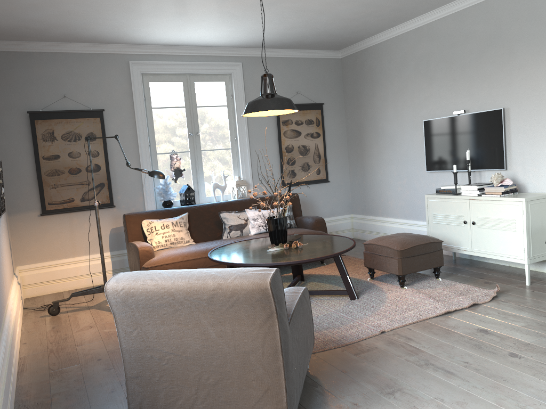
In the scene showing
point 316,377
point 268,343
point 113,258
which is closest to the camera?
point 268,343

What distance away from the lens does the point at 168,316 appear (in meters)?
2.10

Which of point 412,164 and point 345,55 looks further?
point 345,55

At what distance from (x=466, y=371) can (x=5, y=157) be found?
4817 mm

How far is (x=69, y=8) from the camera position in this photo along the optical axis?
163 inches

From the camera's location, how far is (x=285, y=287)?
4603 millimetres

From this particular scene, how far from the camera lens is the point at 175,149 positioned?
590 centimetres

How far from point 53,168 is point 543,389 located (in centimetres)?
490

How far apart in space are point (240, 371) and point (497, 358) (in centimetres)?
160

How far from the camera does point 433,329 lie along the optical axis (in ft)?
10.7

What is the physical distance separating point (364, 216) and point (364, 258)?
229 cm

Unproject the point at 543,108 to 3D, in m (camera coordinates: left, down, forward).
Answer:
(-2.45, -0.84, 4.28)

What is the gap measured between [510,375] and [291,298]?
4.11ft

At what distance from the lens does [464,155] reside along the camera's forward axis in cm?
508

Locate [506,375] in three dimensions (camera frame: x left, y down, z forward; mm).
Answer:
(-1258, 936, 2544)

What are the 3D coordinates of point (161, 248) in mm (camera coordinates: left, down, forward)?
(1163, 498, 4946)

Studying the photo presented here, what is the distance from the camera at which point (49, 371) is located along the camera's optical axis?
10.2ft

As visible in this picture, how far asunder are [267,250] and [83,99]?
295cm

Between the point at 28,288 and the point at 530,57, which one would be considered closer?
the point at 530,57

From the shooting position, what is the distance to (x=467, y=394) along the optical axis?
2379mm

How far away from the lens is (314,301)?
407 cm

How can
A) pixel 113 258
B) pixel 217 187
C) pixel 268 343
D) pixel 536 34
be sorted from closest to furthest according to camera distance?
pixel 268 343 → pixel 536 34 → pixel 113 258 → pixel 217 187

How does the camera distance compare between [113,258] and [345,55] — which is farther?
[345,55]
